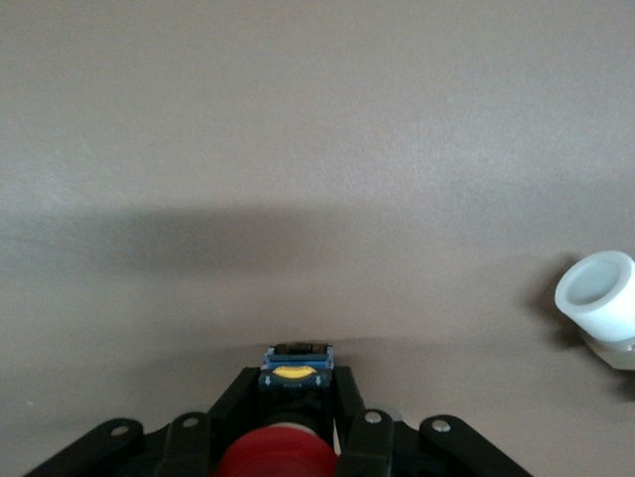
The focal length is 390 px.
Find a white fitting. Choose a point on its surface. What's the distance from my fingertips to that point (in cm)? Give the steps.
Where the fingertips would meet: pixel (296, 388), depth ≈ 16.4 cm
White fitting: pixel (600, 298), depth ≈ 15.3 cm
Ahead = object depth - fingertip depth = 15.3 - 16.4 = -1.1 cm
Right of the fingertips ≈ 12.3 cm
Down from the fingertips ≈ -4.0 cm
Straight-line distance = √(ahead² + right² + down²) = √((-1.1)² + 12.3² + (-4.0)²) = 13.0 cm
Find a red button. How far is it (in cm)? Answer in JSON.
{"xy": [275, 452], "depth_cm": 10.8}
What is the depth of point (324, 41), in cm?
16.7
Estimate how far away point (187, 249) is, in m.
0.176
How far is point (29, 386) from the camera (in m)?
0.182
